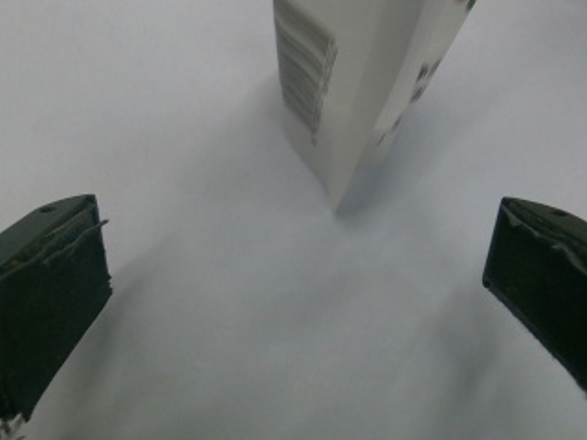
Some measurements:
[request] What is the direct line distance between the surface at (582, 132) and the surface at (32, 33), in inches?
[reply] 7.9 inches.
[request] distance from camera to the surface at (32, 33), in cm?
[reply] 13.6 centimeters.
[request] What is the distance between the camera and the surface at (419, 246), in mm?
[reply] 117 millimeters.
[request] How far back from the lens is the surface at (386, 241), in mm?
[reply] 116 millimeters.
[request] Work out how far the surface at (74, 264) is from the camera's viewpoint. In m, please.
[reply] 0.070 meters.
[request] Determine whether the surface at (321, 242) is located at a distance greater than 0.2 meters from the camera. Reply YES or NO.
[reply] NO.
